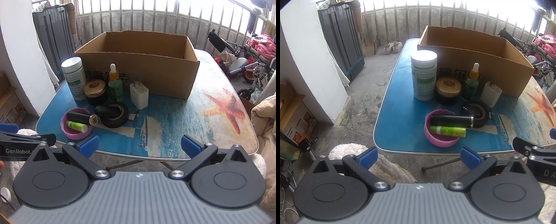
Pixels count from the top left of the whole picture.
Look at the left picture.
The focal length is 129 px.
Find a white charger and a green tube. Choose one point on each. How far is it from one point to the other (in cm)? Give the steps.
White charger: pixel (139, 93), depth ≈ 26.6 cm
Green tube: pixel (76, 125), depth ≈ 22.2 cm
Gap in the image plane ≈ 13.4 cm
Depth gap = 26.6 − 22.2 = 4.4 cm
Total distance = √(gap in the image plane² + depth gap²) = √(13.4² + 4.4²) = 14.1 cm
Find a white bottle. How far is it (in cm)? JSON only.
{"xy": [73, 77], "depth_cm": 26.5}
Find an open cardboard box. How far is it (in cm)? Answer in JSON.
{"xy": [138, 69], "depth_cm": 28.5}
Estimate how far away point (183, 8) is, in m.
1.202
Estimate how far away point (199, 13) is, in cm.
118.5
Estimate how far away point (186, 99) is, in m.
0.323
